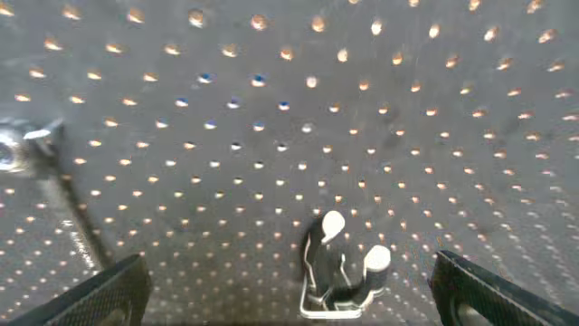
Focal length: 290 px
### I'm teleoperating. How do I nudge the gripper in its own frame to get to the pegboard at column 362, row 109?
right by 35 millimeters; up by 33 millimeters; forward by 77 millimeters

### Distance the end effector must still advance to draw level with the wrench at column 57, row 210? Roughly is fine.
78 millimeters

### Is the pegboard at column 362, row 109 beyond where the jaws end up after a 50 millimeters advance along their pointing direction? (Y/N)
Y

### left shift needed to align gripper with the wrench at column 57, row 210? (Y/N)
Y

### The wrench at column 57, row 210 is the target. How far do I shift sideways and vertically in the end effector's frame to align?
left by 155 millimeters; down by 39 millimeters

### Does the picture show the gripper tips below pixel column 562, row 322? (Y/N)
N

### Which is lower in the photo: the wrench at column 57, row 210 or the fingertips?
the fingertips

